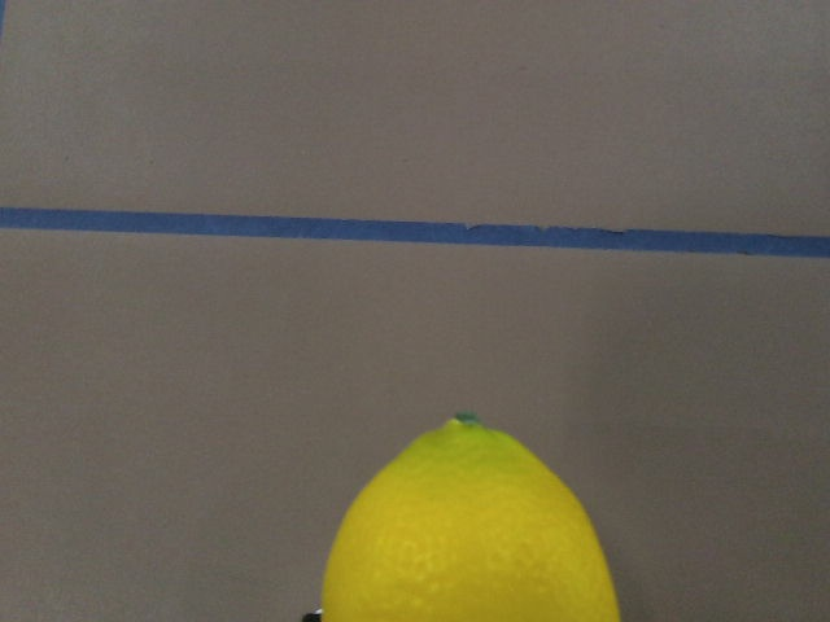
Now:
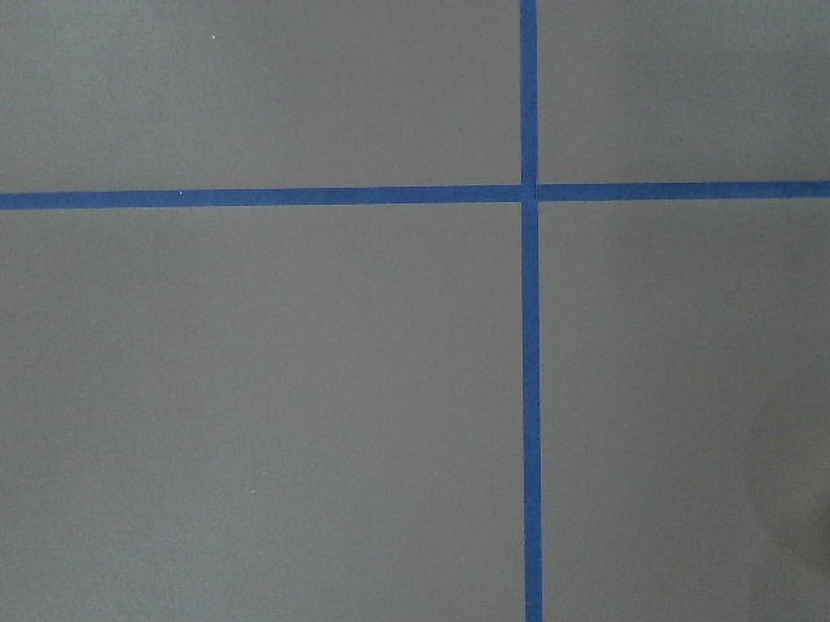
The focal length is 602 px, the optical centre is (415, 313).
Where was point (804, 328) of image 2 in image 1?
[282, 405]
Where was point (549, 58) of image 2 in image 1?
[17, 61]
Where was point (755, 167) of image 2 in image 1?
[240, 198]
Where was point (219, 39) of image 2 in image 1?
out of view
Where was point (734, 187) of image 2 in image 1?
[212, 220]
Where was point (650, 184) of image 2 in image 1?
[111, 212]
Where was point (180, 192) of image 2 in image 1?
out of view
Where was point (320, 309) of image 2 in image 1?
out of view
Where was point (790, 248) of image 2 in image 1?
[273, 299]
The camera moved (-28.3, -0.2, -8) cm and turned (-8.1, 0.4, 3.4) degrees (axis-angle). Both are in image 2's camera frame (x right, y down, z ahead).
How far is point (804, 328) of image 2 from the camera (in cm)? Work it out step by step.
Same point in image 1: (282, 405)
Lens distortion: small
Corrected for the turn = (282, 405) rotated by (8.1, -0.4, -3.4) degrees = (282, 327)
Disparity in x = 282 - 804 = -522 px
Pixels from centre = 282 - 415 = -133 px
Depth = (focal length × move right - pixels from centre × move ahead) / disparity = (602 × (-28.3) - (-133) × (-8)) / (-522) = (-17036.6 - 1064) / (-522) = -18100.6 / (-522) = 34.7 cm
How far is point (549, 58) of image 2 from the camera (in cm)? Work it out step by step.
Same point in image 1: (17, 61)
Lens distortion: small
Corrected for the turn = (17, 61) rotated by (8.1, -0.4, -3.4) degrees = (-36, -21)
Disparity in x = -36 - 549 = -585 px
Pixels from centre = -36 - 415 = -451 px
Depth = (focal length × move right - pixels from centre × move ahead) / disparity = (602 × (-28.3) - (-451) × (-8)) / (-585) = (-17036.6 - 3608) / (-585) = -20644.6 / (-585) = 35.3 cm
